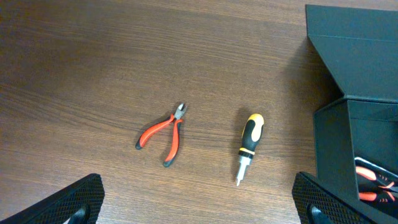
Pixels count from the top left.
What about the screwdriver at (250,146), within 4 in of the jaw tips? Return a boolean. false
